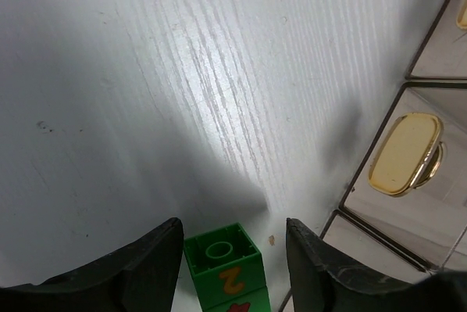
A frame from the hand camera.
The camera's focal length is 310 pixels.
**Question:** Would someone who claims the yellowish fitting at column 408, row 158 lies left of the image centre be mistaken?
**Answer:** yes

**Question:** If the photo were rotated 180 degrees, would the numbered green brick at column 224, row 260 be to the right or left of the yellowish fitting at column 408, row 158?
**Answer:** right

